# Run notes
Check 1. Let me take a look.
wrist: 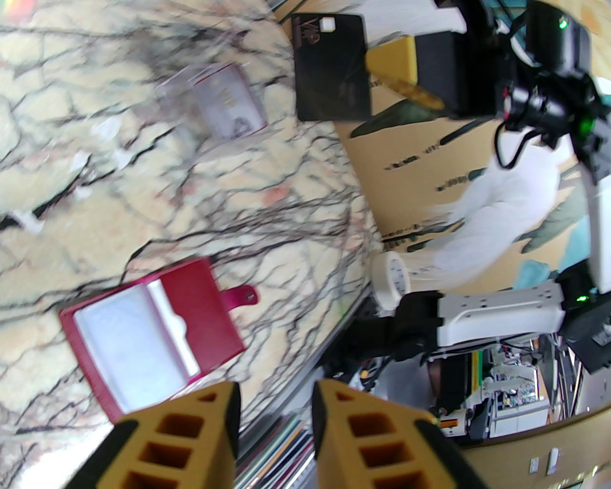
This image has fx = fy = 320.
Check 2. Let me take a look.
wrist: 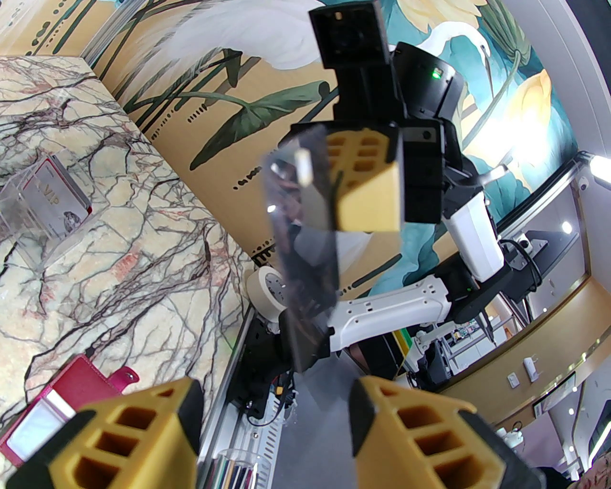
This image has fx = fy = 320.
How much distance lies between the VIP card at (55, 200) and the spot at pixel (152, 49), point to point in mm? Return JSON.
{"result_mm": 518}
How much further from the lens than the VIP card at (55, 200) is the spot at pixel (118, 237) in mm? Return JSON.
{"result_mm": 127}
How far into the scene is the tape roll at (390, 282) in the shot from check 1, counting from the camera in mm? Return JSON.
{"result_mm": 570}
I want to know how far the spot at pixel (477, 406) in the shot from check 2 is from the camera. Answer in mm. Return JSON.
{"result_mm": 2269}
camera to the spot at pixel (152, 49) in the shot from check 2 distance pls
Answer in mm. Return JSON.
{"result_mm": 618}
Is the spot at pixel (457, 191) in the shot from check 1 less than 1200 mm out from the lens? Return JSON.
{"result": true}
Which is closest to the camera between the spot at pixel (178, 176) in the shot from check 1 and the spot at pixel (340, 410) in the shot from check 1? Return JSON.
{"result": "spot at pixel (340, 410) in the shot from check 1"}
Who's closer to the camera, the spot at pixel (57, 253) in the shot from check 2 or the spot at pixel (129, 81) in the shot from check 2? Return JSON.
{"result": "spot at pixel (57, 253) in the shot from check 2"}
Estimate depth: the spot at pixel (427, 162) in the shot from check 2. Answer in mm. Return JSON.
{"result_mm": 180}
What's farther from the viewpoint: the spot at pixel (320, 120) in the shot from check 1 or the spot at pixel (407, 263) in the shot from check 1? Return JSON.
{"result": "spot at pixel (407, 263) in the shot from check 1"}
